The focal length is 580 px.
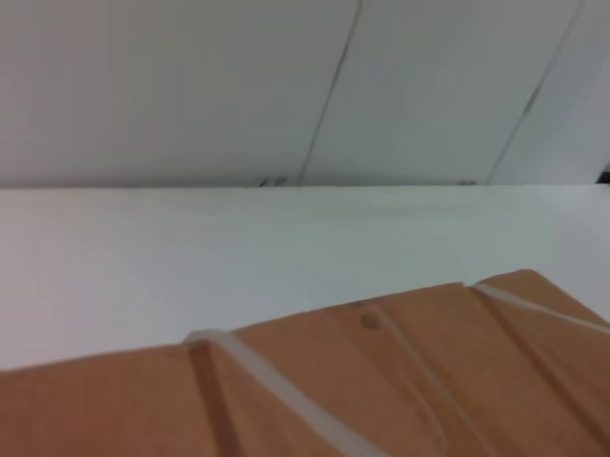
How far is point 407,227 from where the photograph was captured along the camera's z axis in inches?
23.86

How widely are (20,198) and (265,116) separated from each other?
23.1 centimetres

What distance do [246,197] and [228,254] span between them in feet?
0.354

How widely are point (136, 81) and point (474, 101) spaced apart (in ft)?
1.288

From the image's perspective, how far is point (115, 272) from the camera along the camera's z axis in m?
0.428

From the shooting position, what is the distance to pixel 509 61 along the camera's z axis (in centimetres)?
67.0

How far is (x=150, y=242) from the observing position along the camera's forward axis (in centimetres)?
46.8

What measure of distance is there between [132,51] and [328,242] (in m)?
0.232

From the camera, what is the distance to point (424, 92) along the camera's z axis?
25.18 inches

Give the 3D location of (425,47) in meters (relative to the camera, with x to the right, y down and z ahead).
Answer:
(0.131, -0.190, 0.602)

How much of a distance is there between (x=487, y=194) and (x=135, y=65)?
47.8 centimetres

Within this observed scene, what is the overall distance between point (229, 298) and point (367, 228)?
20.2 cm

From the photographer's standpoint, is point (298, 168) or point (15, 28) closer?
point (15, 28)

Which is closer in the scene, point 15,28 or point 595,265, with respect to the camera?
point 15,28

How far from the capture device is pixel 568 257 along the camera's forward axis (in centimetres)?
64.4

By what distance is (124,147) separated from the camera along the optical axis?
20.30 inches

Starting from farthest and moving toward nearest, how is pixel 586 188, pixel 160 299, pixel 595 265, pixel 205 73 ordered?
pixel 586 188
pixel 595 265
pixel 205 73
pixel 160 299

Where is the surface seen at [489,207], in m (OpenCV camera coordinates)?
(0.234, -0.029, 0.717)

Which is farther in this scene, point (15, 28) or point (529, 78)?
point (529, 78)

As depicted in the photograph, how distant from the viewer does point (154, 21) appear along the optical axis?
467 mm

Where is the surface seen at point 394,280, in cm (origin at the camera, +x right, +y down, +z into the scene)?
(8.3, 4.3, 50.2)

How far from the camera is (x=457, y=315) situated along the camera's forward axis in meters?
0.467

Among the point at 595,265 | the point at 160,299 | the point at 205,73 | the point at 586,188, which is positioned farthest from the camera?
the point at 586,188
